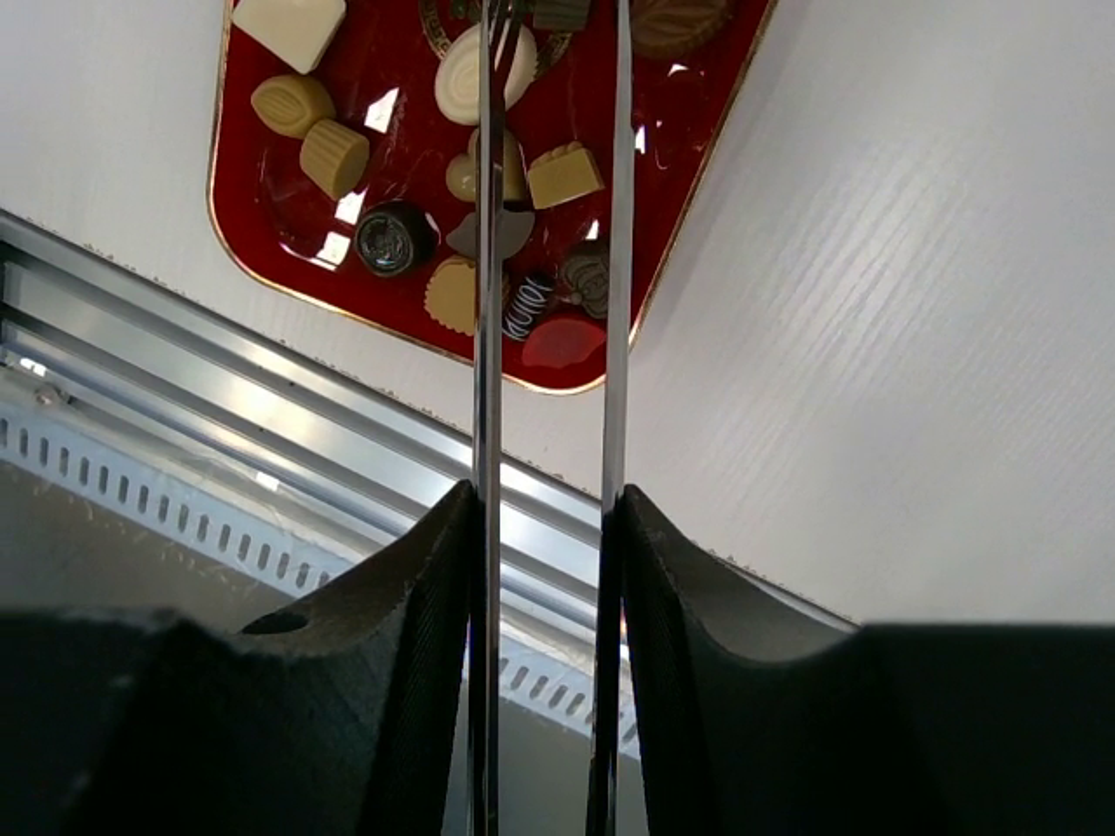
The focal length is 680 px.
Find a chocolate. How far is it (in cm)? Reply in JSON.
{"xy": [331, 155], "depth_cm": 23.7}
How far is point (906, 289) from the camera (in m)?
0.242
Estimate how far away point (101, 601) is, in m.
0.373
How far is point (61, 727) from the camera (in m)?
0.030
